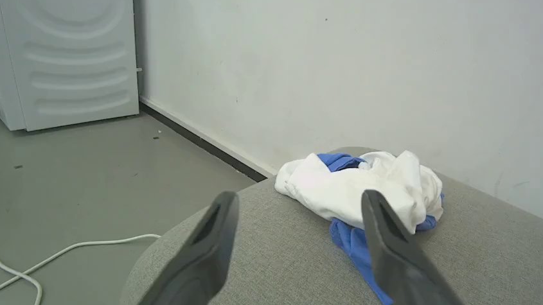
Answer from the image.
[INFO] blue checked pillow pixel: Not found.
